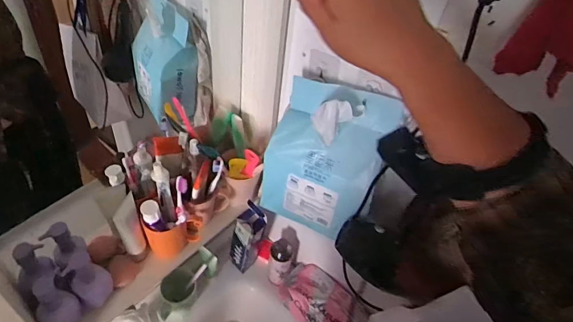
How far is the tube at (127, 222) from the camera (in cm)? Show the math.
Edge pixels: (123, 200), (143, 259)
Actual span ≈ 11.6 cm
Span in the image = √((143 - 123)² + (259 - 200)²) = 62 px
Focal length ≈ 370 px
Depth = focal length × actual span / span in the image = 370 × 11.6 / 62 = 69.2 cm
